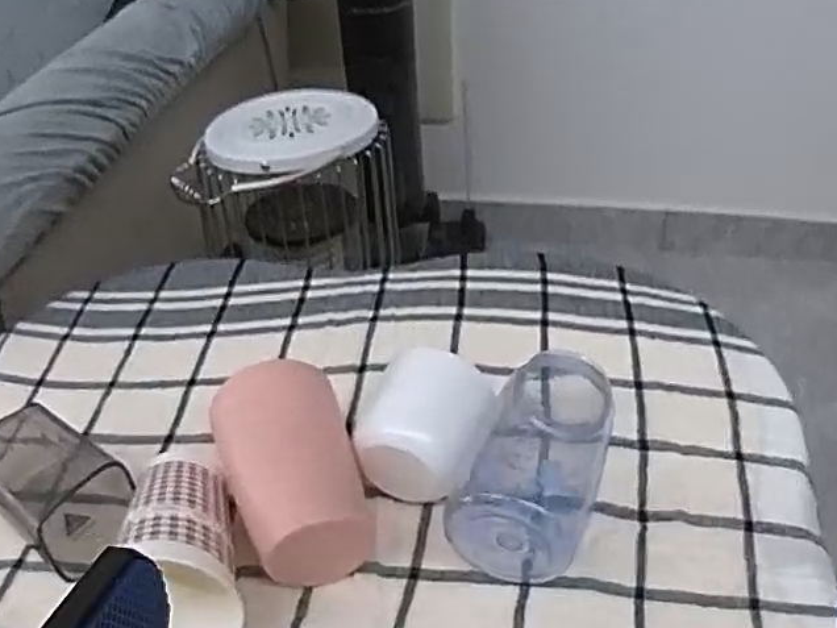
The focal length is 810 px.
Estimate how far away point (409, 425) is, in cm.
40.9
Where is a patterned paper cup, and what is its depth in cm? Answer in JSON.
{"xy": [190, 535], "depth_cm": 34.4}
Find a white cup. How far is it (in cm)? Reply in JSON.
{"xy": [425, 423], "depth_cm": 41.1}
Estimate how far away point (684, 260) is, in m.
1.511
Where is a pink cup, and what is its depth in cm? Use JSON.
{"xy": [284, 470], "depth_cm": 37.8}
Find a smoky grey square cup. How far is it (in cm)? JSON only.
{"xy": [49, 477], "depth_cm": 37.1}
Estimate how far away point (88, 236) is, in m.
0.670
